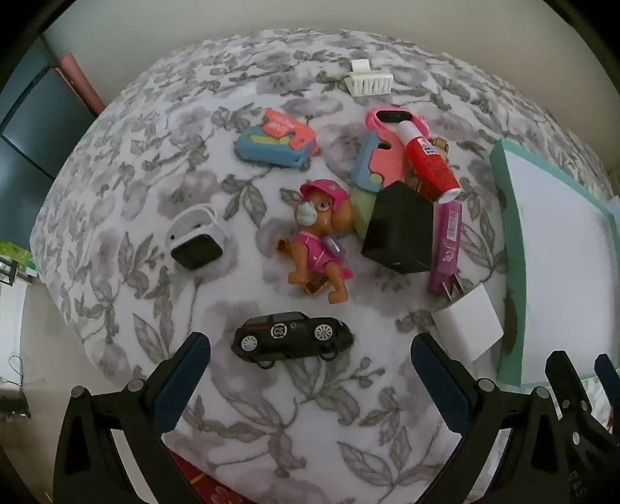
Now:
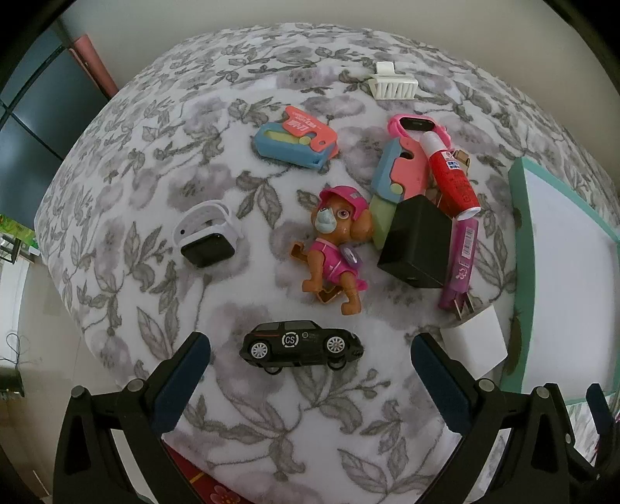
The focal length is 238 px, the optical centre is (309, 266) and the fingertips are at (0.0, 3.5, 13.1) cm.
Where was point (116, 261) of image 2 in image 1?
[111, 271]
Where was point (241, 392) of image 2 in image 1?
[237, 389]
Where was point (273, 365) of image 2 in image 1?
[265, 358]
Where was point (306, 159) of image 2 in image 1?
[287, 158]
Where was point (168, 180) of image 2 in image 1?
[157, 189]
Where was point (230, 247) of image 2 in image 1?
[218, 248]
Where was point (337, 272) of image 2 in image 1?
[321, 262]
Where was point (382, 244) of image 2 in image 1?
[364, 233]
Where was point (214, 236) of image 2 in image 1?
[202, 237]
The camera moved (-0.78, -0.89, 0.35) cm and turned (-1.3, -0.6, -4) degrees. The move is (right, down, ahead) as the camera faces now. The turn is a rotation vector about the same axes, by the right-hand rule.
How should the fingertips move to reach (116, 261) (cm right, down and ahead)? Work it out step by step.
In image 1: (111, 271)
Lens distortion: too large to triangulate
Depth ≈ 19.4 cm
Right of the camera ≈ -20.7 cm
Down from the camera ≈ -0.5 cm
Offset = (right, down, depth) − fingertips = (-20.7, -0.5, 19.4) − (0.0, 3.5, 13.1) = (-20.7, -4.0, 6.3) cm
If I closed now, would that point be between the fingertips? no
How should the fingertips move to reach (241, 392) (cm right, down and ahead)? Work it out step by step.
In image 1: (237, 389)
Lens distortion: too large to triangulate
Depth ≈ 15.1 cm
Right of the camera ≈ -4.9 cm
Down from the camera ≈ 9.1 cm
Offset = (right, down, depth) − fingertips = (-4.9, 9.1, 15.1) − (0.0, 3.5, 13.1) = (-4.9, 5.6, 2.0) cm
If I closed now, would that point be between the fingertips? no
